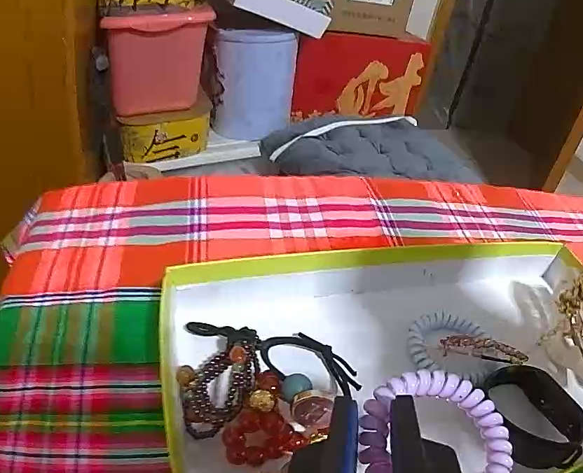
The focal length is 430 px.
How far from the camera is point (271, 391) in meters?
0.168

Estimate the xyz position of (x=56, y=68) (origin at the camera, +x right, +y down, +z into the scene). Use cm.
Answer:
(-32.6, -23.3, 49.0)

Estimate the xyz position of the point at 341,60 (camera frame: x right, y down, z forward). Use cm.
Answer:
(10.8, -44.5, 101.7)

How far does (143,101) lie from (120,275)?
648 millimetres

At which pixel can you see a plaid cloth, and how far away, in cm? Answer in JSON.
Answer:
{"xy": [66, 366], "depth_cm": 20.0}

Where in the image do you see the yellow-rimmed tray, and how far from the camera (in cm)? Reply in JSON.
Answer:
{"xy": [352, 258], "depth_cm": 24.5}

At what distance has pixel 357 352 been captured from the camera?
222 millimetres

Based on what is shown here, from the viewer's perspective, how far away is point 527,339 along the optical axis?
0.788ft

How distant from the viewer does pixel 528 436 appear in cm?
16.4

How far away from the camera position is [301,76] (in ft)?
3.283

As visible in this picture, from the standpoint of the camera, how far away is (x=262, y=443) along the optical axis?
16.4 cm

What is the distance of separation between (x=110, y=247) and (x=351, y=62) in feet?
3.007

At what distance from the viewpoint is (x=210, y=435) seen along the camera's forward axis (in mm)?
175

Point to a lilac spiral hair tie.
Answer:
(455, 415)

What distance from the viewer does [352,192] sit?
1.132 ft

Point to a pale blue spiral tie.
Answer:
[441, 332]

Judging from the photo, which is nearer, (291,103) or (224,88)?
(224,88)

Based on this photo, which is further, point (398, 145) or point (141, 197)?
point (398, 145)

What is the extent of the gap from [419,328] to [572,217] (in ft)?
0.875

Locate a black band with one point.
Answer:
[535, 425]

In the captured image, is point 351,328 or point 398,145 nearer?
point 351,328

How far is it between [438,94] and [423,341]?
171.8 centimetres
